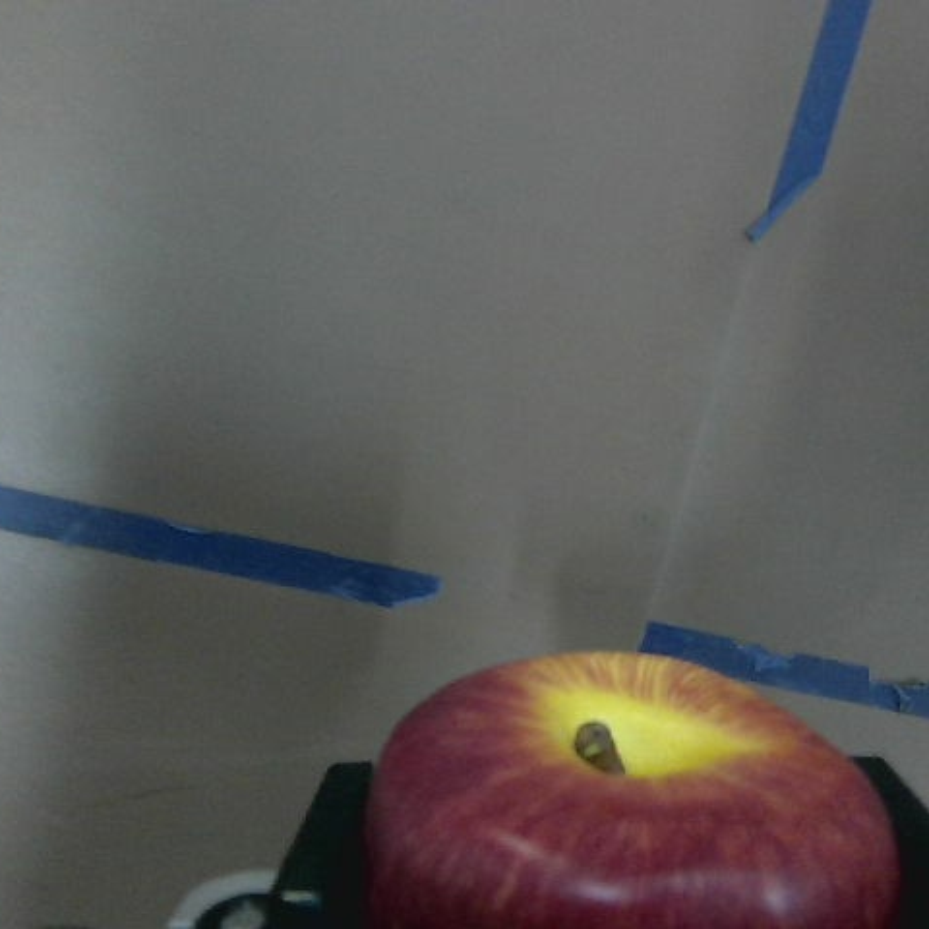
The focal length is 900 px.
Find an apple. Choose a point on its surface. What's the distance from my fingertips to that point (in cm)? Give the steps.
Where the fingertips would meet: at (603, 790), depth: about 16.0 cm
Apple: at (577, 788), depth: about 12.7 cm
Ahead = object depth - fingertip depth = 12.7 - 16.0 = -3.3 cm
Right of the fingertips: about -0.6 cm
Down from the fingertips: about -1.2 cm
Straight-line distance = sqrt(ahead^2 + right^2 + down^2) = sqrt((-3.3)^2 + (-0.6)^2 + (-1.2)^2) = 3.6 cm
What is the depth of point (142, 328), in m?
0.181
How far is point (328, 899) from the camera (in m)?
0.115
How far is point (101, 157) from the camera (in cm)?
17.6
